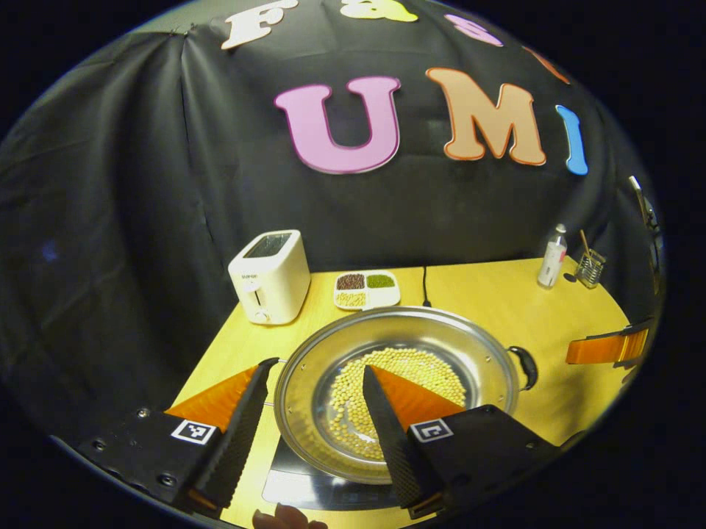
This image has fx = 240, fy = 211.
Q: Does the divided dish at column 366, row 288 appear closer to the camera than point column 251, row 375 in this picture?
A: Nope.
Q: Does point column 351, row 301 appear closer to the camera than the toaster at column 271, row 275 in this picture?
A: Nope.
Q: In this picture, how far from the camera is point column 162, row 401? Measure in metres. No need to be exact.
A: 0.41 metres from the camera.
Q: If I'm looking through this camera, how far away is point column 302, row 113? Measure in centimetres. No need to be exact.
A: Roughly 43 centimetres from the viewpoint.
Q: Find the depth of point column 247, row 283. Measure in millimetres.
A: About 396 millimetres.
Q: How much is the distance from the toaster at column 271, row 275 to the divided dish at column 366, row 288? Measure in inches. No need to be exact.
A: roughly 9 inches
